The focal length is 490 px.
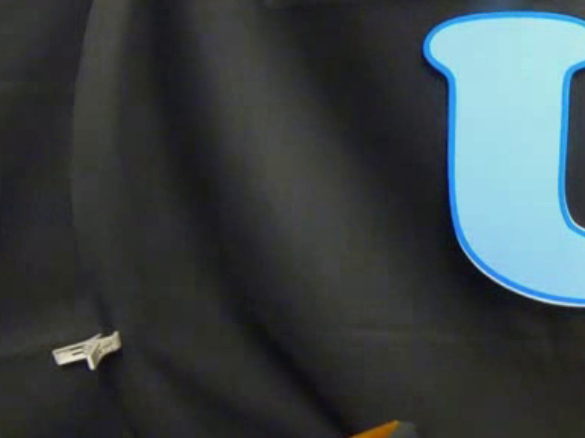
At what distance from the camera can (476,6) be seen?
365 millimetres

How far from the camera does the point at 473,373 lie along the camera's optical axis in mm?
430

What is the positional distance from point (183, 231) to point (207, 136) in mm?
138

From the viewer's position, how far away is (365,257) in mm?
471

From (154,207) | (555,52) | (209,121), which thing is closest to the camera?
(555,52)

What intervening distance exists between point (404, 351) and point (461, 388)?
0.074m

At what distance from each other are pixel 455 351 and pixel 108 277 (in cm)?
47.9

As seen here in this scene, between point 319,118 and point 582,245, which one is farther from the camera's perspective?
point 319,118

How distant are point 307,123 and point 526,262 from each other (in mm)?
261

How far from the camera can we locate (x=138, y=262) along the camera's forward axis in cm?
64.3

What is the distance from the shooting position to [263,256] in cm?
53.3

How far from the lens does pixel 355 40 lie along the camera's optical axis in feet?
1.422

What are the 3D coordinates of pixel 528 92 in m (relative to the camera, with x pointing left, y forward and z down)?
(-0.189, 0.356, -0.123)

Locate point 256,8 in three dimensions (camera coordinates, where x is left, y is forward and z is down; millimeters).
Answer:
(61, 491, -253)

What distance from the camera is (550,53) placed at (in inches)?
13.33

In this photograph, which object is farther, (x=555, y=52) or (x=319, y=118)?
(x=319, y=118)

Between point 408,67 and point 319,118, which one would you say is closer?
point 408,67

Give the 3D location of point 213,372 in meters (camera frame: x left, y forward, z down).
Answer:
(0.123, 0.631, 0.226)

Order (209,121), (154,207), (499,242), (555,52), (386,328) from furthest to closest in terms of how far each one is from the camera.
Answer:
(154,207)
(209,121)
(386,328)
(499,242)
(555,52)

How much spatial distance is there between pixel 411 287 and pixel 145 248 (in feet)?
1.205

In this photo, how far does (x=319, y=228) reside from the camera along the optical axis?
491 mm

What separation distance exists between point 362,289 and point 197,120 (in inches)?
11.20

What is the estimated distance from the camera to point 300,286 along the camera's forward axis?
20.28 inches
